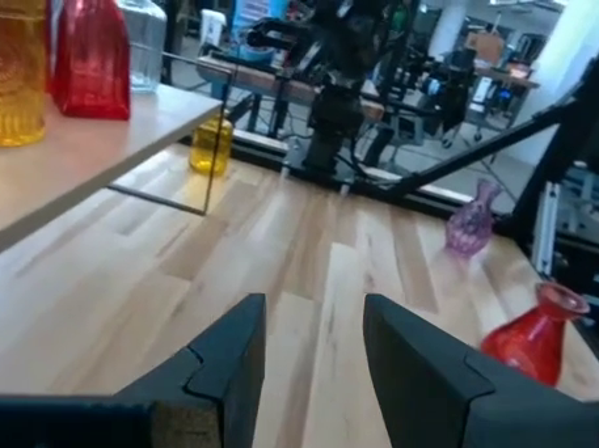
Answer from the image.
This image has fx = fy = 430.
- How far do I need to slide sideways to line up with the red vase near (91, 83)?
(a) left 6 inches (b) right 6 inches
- a
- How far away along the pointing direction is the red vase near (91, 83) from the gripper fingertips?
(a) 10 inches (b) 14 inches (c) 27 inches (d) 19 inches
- a
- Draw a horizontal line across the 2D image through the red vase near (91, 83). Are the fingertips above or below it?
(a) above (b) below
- b
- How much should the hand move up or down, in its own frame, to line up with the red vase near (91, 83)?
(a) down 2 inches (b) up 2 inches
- b
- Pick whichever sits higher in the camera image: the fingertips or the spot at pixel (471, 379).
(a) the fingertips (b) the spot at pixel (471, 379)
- a
